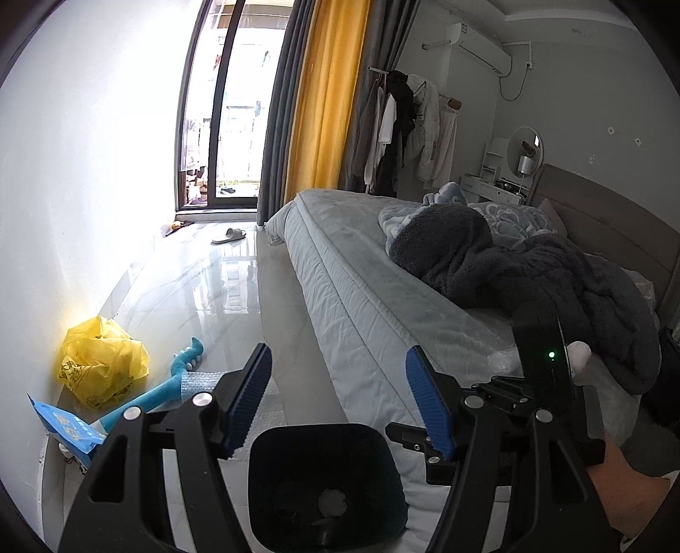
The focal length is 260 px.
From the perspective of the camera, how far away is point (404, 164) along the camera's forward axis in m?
2.081

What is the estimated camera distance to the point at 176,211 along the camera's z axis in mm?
1875

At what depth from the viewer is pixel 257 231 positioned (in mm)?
1834

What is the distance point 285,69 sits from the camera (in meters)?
1.351

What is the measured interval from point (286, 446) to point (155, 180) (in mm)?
1757

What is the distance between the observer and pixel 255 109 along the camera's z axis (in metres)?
1.766

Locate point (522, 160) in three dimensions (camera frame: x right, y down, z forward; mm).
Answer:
(1668, -1099, 1744)

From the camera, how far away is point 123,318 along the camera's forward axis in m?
0.841

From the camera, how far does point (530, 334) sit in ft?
0.356

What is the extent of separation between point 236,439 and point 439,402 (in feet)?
0.227

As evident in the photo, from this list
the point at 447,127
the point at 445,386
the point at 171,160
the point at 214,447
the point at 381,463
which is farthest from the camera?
the point at 447,127

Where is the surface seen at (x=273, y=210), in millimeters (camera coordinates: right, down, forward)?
(-482, -535, 1881)

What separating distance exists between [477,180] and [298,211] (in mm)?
2037

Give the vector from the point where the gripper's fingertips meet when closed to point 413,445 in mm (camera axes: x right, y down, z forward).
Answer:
(56, 85, 28)

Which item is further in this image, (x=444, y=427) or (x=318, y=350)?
(x=318, y=350)

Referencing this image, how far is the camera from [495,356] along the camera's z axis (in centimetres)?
30.1

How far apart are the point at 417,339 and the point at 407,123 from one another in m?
1.844

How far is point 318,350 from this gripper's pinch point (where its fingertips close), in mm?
821

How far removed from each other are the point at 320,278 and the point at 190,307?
26.87 inches

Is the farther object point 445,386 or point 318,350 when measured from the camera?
point 318,350

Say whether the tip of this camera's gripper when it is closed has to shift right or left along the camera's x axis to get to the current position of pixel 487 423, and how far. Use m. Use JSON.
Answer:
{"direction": "right", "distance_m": 0.047}

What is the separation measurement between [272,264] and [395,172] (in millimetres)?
1197

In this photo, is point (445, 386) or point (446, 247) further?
point (446, 247)

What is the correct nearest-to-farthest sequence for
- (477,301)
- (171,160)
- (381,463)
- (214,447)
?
(214,447), (381,463), (477,301), (171,160)

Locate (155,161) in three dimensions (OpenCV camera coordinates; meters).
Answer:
(-1.196, -0.789, 1.268)

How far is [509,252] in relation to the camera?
0.551 metres

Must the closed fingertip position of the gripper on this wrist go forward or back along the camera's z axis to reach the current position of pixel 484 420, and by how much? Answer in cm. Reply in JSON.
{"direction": "back", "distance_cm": 6.6}
